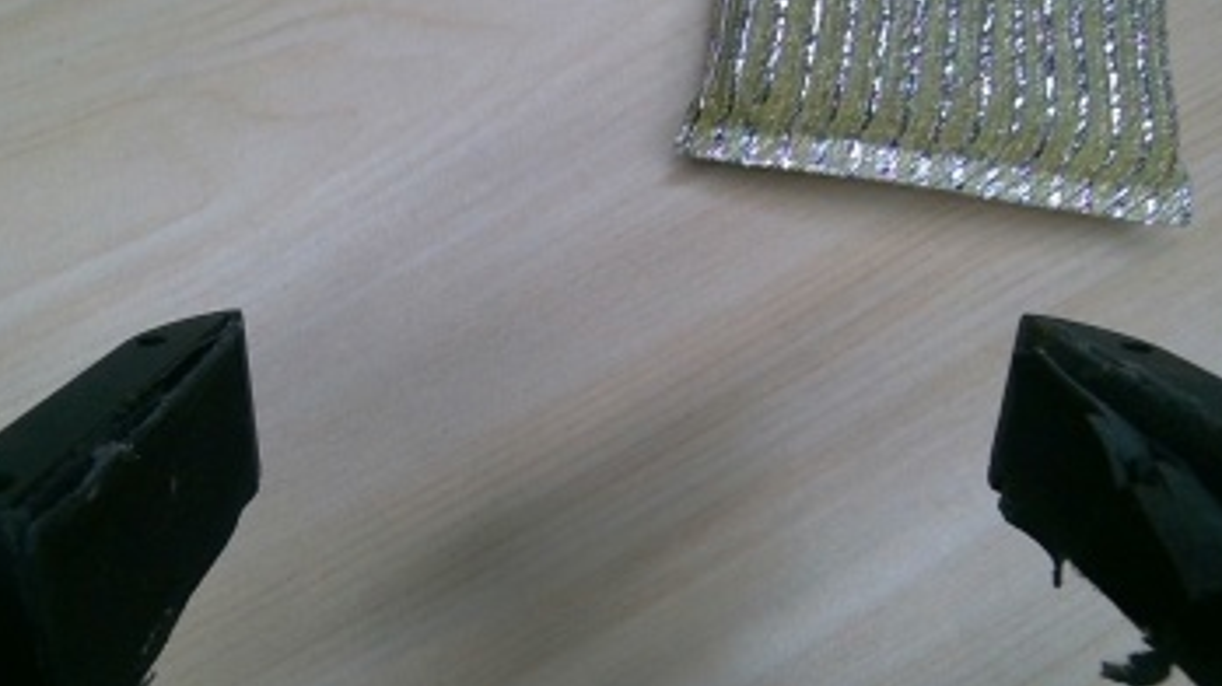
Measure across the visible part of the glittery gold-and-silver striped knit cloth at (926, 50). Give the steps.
Actual span ~ 9.4 cm
Edge pixels: (712, 50), (1164, 50)
Span in pixels = 1164 - 712 = 452 px
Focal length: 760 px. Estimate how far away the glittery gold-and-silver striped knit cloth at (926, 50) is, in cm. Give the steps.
Distance = focal length * actual span / span in pixels = 760 * 9.4 / 452 = 15.8 cm
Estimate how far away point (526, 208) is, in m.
0.153
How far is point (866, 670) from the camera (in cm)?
13.2
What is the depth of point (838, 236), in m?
0.152
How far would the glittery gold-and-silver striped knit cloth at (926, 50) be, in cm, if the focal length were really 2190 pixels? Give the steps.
Distance = focal length * actual span / span in pixels = 2190 * 9.4 / 452 = 45.5 cm
